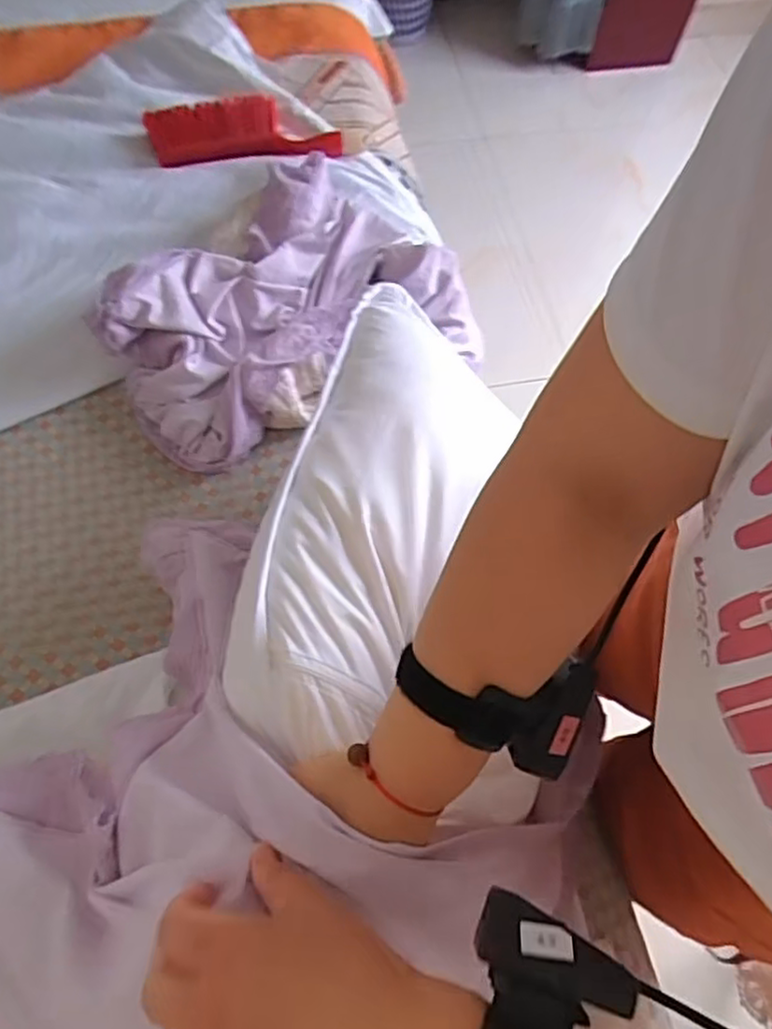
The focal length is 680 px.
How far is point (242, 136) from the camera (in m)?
0.858
